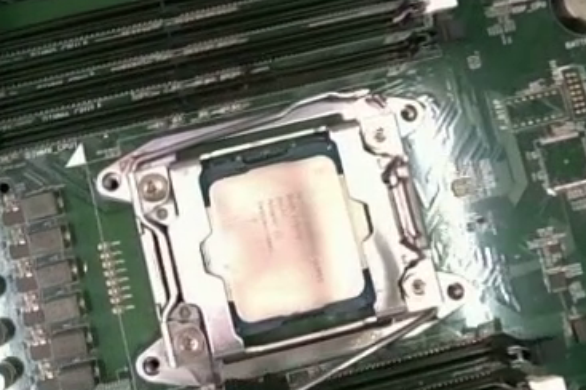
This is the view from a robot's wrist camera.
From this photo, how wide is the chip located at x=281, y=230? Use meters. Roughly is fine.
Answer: 0.04 m
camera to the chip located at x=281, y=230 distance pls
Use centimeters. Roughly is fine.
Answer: 18 cm
